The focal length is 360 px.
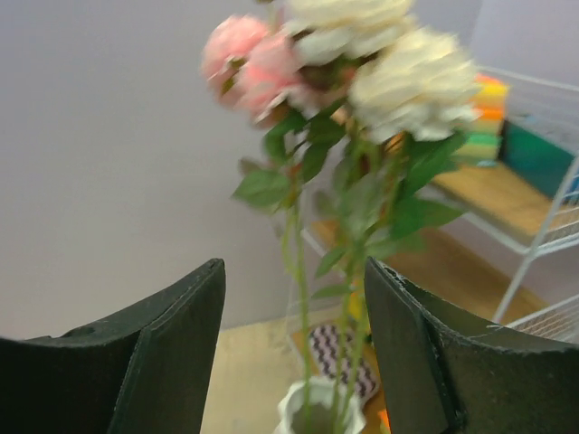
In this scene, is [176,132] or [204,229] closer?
[176,132]

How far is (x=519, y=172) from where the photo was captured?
0.32 m

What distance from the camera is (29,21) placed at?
364 millimetres

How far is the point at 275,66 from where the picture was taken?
23.8cm

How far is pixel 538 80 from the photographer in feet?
1.31

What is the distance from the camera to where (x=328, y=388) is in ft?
1.07

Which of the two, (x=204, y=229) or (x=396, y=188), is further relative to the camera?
(x=204, y=229)

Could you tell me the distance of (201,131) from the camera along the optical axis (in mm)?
474

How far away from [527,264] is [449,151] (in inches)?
3.76

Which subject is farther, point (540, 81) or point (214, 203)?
point (214, 203)

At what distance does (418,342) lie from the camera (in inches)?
3.22

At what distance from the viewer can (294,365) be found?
61.0cm

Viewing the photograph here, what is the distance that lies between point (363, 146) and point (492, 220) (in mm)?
108

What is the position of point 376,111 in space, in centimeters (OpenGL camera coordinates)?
(4.6, 6.4, -20.4)

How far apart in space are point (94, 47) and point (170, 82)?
85 mm

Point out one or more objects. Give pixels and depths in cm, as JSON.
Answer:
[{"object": "small white vase", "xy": [318, 414], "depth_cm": 33.0}]

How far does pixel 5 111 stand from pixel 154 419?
46.4 cm

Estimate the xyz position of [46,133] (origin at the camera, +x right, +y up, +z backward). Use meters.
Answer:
(-0.296, 0.106, -0.415)
